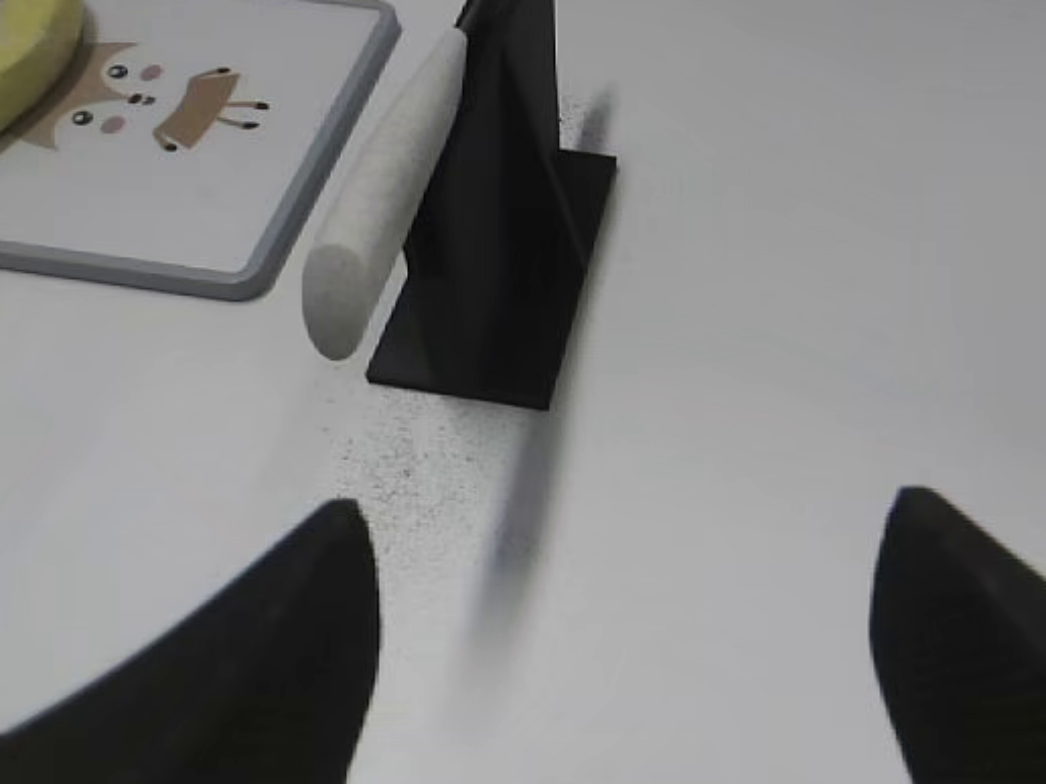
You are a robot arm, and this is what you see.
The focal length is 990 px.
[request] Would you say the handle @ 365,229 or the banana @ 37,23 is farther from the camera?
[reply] the banana
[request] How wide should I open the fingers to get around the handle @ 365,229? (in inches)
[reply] 0.8in
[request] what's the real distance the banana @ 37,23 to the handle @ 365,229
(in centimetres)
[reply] 35.8cm
